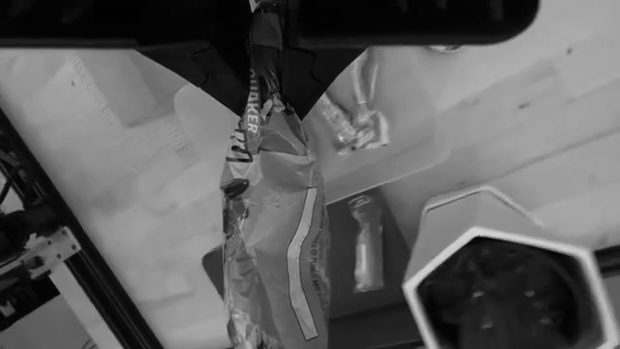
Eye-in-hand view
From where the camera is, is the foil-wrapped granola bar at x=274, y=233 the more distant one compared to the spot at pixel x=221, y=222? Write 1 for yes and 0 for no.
0
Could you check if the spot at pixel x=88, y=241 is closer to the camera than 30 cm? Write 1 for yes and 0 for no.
0
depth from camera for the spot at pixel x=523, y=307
It's roughly 20.5 cm from the lens.
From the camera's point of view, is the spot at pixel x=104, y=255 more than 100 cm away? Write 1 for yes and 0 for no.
0
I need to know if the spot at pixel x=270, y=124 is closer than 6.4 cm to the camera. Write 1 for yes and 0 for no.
0
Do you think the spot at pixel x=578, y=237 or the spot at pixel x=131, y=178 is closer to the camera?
The spot at pixel x=578, y=237 is nearer.
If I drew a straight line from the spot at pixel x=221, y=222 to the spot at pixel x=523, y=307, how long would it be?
38.2 cm
